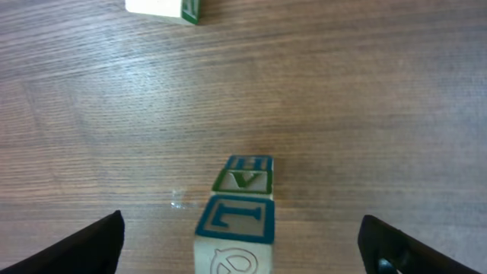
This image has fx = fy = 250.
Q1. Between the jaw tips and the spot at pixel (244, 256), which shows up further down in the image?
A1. the spot at pixel (244, 256)

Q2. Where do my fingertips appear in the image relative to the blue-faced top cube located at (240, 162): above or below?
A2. below

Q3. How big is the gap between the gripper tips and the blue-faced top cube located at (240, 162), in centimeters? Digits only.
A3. 6.2

